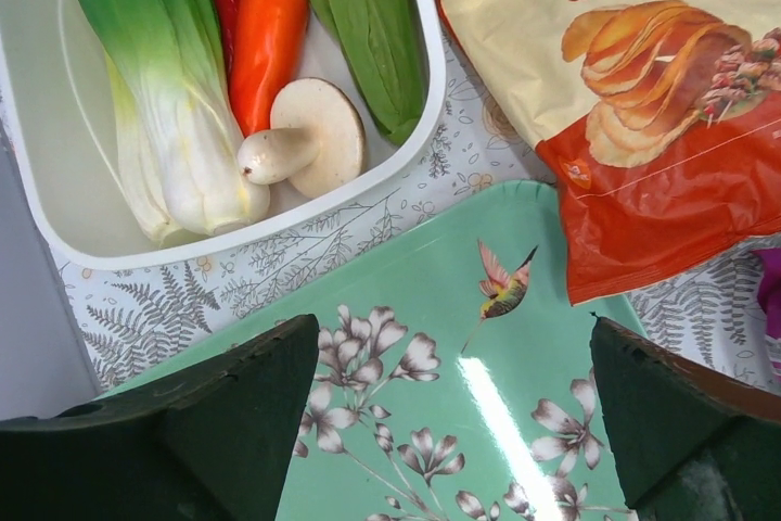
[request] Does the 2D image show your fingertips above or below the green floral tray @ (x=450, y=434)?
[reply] The fingertips appear above the green floral tray @ (x=450, y=434) in the 2D image.
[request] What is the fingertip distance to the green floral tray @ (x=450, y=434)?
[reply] Something like 183 mm.
